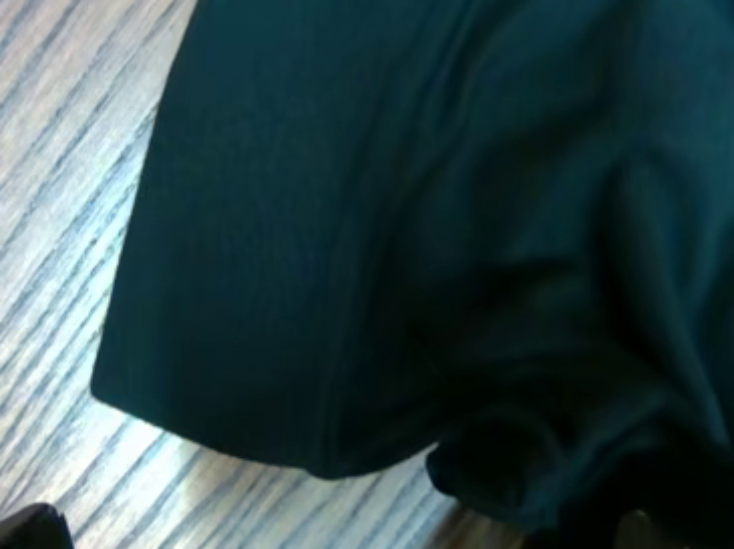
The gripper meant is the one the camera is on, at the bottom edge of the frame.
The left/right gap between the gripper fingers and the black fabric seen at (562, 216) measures 55 millimeters right.
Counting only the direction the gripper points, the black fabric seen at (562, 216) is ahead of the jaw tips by 87 millimeters.
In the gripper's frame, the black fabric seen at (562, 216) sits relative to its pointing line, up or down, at 23 millimeters up.
